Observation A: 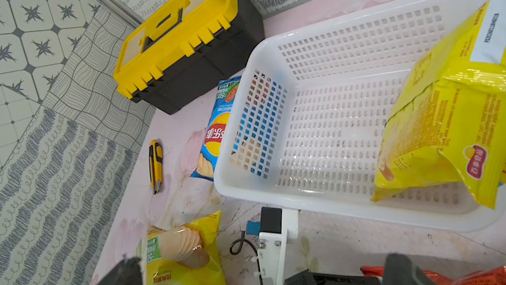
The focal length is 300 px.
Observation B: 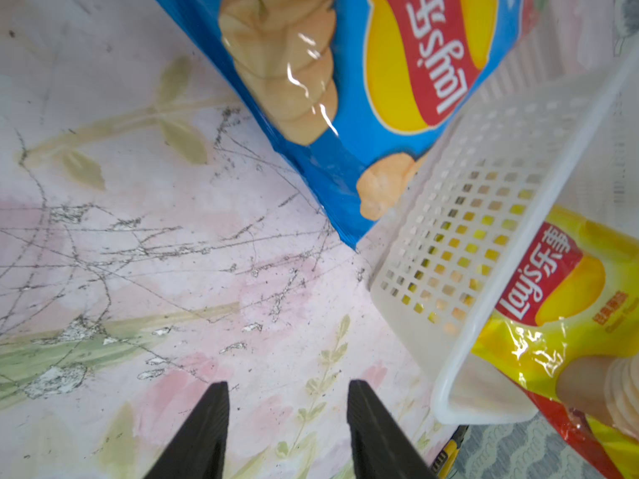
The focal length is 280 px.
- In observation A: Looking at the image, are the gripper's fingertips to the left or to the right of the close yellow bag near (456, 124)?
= left
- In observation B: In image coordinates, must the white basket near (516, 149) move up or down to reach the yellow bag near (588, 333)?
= down
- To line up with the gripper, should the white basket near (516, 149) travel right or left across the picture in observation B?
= left
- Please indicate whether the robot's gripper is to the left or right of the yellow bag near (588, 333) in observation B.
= left
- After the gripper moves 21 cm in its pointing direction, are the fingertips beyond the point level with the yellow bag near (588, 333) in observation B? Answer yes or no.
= Yes.
